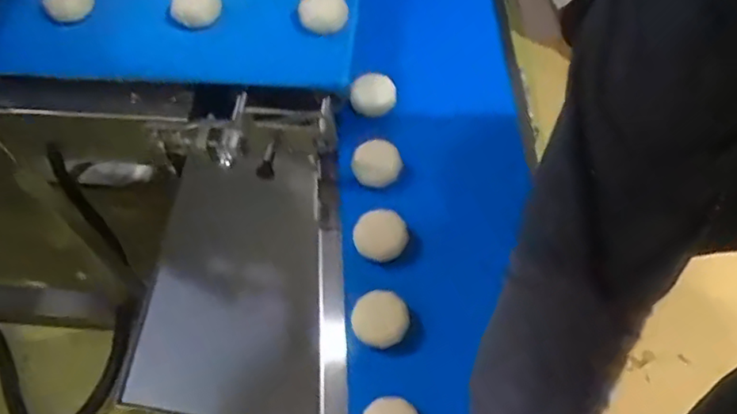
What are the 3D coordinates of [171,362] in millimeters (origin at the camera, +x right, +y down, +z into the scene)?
(-341, 271, 1061)

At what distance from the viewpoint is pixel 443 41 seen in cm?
89.1

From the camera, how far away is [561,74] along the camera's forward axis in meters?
1.249

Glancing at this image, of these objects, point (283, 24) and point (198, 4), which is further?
point (283, 24)

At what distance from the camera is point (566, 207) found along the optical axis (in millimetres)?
351

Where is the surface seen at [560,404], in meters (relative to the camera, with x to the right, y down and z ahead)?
(0.113, 0.116, 0.353)

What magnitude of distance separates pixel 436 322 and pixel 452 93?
43.5cm

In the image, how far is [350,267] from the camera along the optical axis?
591mm

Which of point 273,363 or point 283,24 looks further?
point 273,363

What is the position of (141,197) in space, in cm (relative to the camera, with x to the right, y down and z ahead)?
(-50.5, -2.0, 138.2)

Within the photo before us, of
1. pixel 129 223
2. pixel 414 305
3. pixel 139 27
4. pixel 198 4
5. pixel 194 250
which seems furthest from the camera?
pixel 129 223

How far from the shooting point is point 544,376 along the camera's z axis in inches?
13.97

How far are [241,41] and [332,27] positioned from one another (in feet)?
1.145

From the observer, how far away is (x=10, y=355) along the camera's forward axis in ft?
4.246

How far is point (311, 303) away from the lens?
1.203 metres

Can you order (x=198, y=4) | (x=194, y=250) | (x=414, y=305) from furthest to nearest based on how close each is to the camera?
(x=194, y=250)
(x=198, y=4)
(x=414, y=305)

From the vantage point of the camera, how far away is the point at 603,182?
1.156ft

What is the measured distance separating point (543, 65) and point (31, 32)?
35.08 inches

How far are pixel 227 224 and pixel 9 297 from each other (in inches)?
22.73

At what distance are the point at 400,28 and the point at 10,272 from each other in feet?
3.248

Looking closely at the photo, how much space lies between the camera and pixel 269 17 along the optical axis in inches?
36.33

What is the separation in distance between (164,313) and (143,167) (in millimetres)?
430

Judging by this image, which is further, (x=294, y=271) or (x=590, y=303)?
(x=294, y=271)
